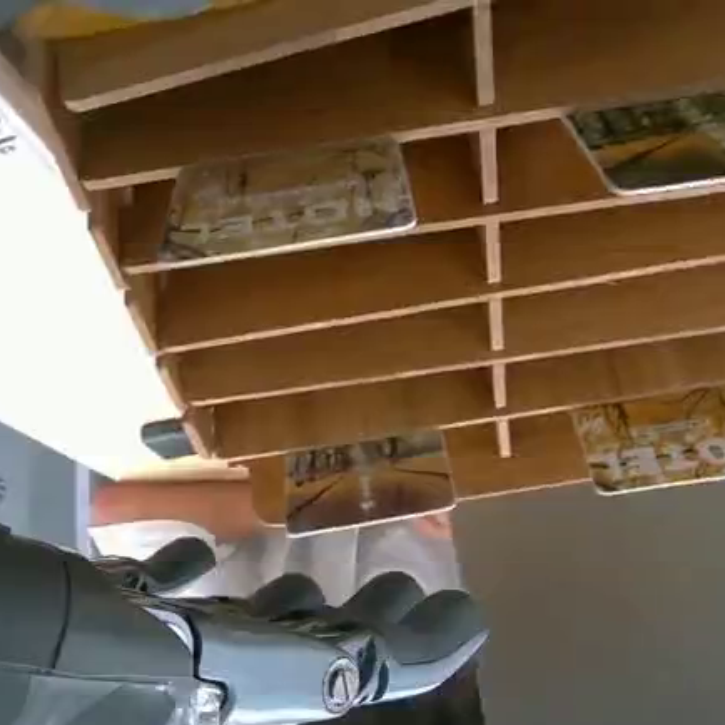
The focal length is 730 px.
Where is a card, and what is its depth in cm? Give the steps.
Pixel: (376, 480)
Endpoints: (286, 495), (448, 468)
Size in pixels = sqrt((448 - 286)^2 + (495 - 468)^2) = 164 px
Real size: about 5.4 cm
Distance = focal length * real size / size in pixels = 730 * 5.4 / 164 = 24.0 cm
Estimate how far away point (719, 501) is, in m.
0.375
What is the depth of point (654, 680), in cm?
33.4
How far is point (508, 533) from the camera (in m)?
0.390
